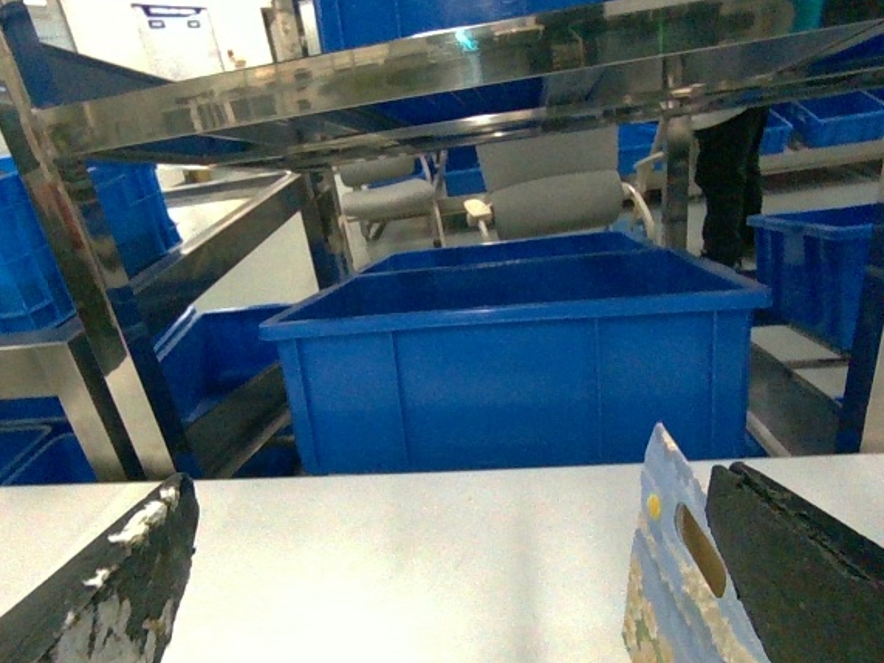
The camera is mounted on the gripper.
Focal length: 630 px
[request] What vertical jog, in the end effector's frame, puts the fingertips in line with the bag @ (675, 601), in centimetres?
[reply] 18.4 down
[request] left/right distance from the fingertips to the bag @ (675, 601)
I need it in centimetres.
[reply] 12.1 to the right
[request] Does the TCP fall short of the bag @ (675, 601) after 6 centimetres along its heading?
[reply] yes
